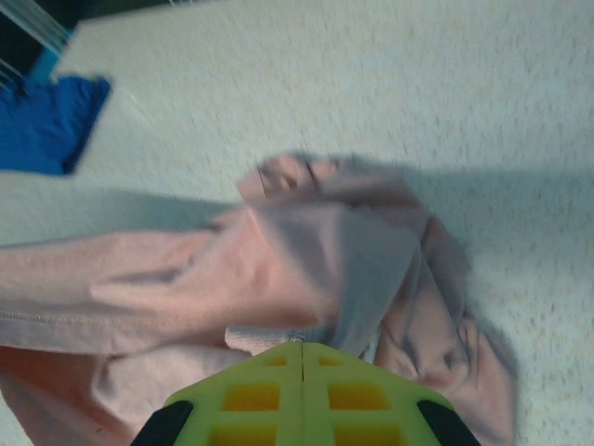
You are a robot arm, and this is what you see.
> How far are the t-shirt at (x=279, y=261) and the surface at (x=373, y=295) from each other, in metres? Reply in plain English.
0.060 m or so.
> The t-shirt at (x=279, y=261) nearer to the lens than the surface at (x=368, y=385)?
no
> How far from the surface at (x=215, y=210) is the surface at (x=82, y=25), in metres? Reply in plain English.
0.556 m
> Okay, the surface at (x=215, y=210) versus the surface at (x=32, y=211): which one's closer to the camera? Reply in plain English.
The surface at (x=215, y=210) sits closer.
> Which one's nearer, the surface at (x=373, y=295) or the surface at (x=82, y=25)? Reply in plain English.
The surface at (x=373, y=295), by the look of it.
> What is the depth value of the surface at (x=461, y=71), in metres? Reply in plain English.
Close to 0.325 m.
